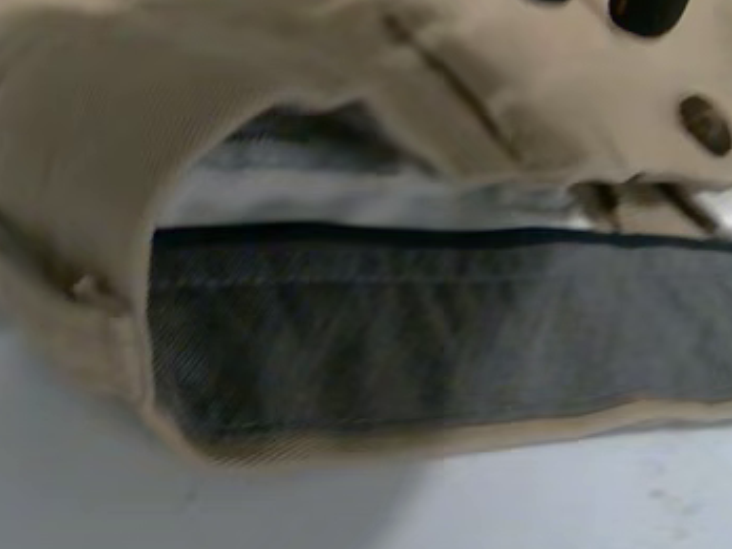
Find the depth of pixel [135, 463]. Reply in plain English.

It's roughly 11.7 centimetres from the lens.

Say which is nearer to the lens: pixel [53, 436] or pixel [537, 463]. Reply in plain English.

Closer: pixel [53, 436]

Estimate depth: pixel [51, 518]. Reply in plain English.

Estimated at 10.6 centimetres.

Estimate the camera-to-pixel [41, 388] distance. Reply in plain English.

11.6 centimetres.

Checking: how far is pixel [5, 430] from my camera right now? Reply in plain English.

Maybe 11.1 centimetres.

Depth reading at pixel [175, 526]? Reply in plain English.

11.3 centimetres.

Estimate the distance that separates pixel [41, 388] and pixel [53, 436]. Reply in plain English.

About 0.8 centimetres.

